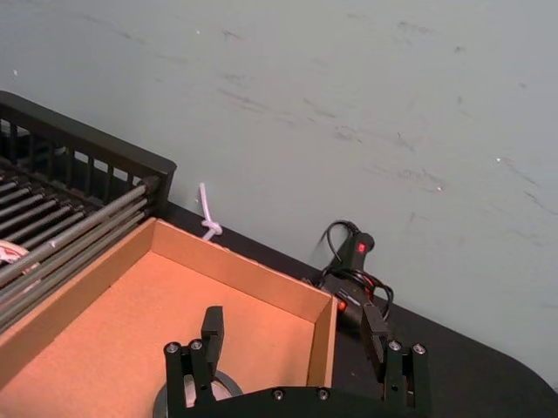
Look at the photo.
Q1. From this vantage point, how far off is the silver tape located at x=227, y=383?
A. 127 millimetres B. 231 millimetres
A1. B

Q2. i need the depth for the spot at x=417, y=85
A. 535 millimetres B. 218 millimetres C. 839 millimetres D. 342 millimetres
A2. D

Q3. How far back from the lens is the spot at x=507, y=95?
A. 498 millimetres B. 756 millimetres C. 328 millimetres
A3. C

